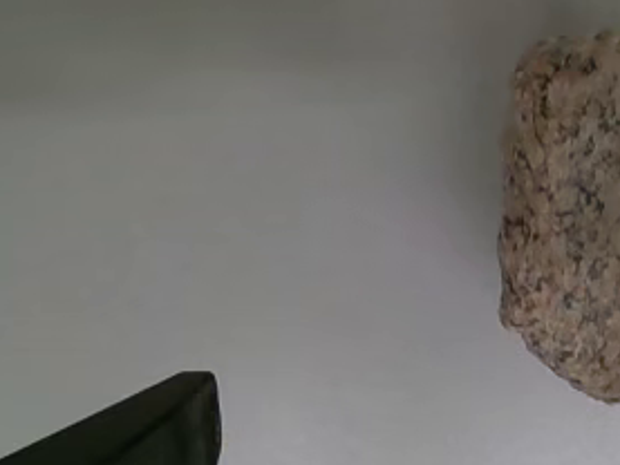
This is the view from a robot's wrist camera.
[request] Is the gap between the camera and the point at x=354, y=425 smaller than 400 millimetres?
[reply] yes
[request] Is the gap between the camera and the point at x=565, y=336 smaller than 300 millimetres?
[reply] yes
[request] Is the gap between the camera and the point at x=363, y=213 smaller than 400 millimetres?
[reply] yes
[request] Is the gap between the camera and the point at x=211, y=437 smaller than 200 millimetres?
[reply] yes
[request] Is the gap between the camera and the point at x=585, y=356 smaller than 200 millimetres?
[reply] yes
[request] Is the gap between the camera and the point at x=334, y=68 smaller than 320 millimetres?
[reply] yes
